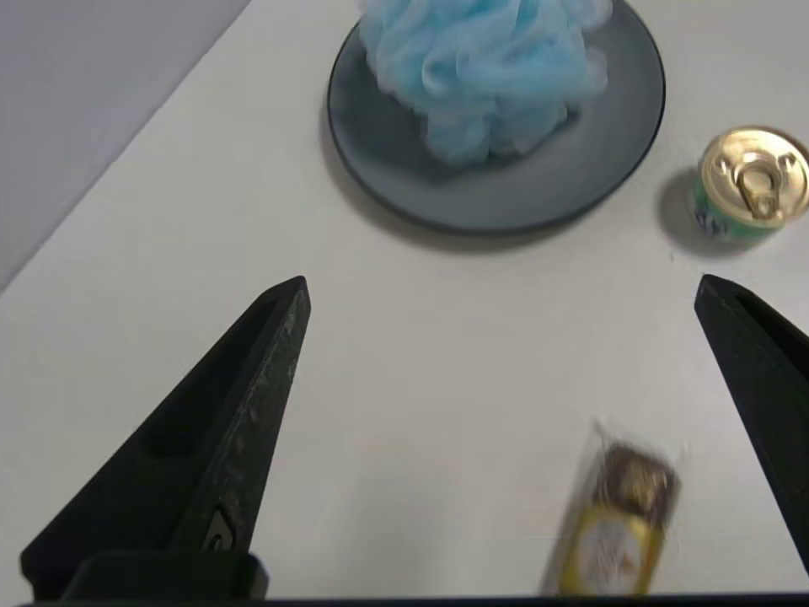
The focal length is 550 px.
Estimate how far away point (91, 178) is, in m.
0.392
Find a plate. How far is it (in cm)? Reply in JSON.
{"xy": [516, 195], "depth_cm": 35.5}
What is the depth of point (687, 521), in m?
0.290
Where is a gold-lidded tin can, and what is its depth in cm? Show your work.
Location: (755, 184)
Opposite edges: (721, 135), (778, 228)
Span in pixels = √((778 − 721)² + (228 − 135)²) = 109 px
Physical span ≈ 6.5 cm
Depth = focal length × physical span / span in pixels = 550 × 6.5 / 109 = 32.8 cm
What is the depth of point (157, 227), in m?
0.384
